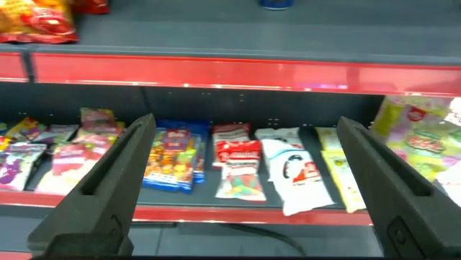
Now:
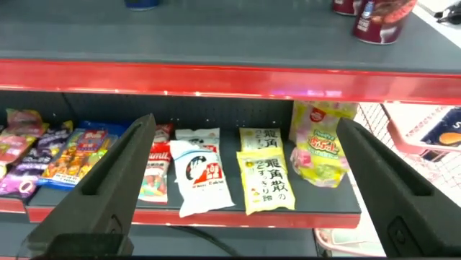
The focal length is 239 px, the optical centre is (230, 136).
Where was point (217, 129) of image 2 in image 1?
[297, 128]
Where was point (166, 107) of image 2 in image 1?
[248, 106]
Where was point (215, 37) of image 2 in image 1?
[382, 37]
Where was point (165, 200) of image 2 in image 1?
[263, 199]
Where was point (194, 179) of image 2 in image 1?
[292, 178]
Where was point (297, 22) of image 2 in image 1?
[445, 21]
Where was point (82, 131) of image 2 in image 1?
[163, 130]
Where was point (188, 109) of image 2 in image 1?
[269, 108]
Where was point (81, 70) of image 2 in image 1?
[274, 68]
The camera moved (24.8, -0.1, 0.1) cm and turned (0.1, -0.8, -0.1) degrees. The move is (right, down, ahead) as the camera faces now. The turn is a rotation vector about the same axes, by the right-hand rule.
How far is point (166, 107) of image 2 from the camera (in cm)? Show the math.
In image 1: (248, 106)
Lens distortion: small
With the camera's turn undone = (248, 106) rotated by (-0.1, 0.8, 0.1) degrees = (251, 106)
Shift in x = 251 − 166 = 85 px
Pixels from centre = 251 − 230 = 21 px
Depth = (focal length × move right − pixels from centre × move ahead) ÷ shift = (239 × 24.8 − 21 × 0.1) ÷ 85 = (5927.2 − 2.1) ÷ 85 = 5925.1 ÷ 85 = 69.7 cm
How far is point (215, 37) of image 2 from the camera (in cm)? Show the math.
In image 1: (382, 37)
Lens distortion: small
With the camera's turn undone = (382, 37) rotated by (-0.1, 0.8, 0.1) degrees = (387, 37)
Shift in x = 387 − 215 = 172 px
Pixels from centre = 387 − 230 = 157 px
Depth = (focal length × move right − pixels from centre × move ahead) ÷ shift = (239 × 24.8 − 157 × 0.1) ÷ 172 = (5927.2 − 15.7) ÷ 172 = 5911.5 ÷ 172 = 34.4 cm
